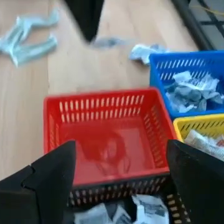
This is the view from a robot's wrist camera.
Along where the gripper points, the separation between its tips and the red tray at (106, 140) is 0.160 meters.
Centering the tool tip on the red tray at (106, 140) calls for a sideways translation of 0.003 meters to the left.
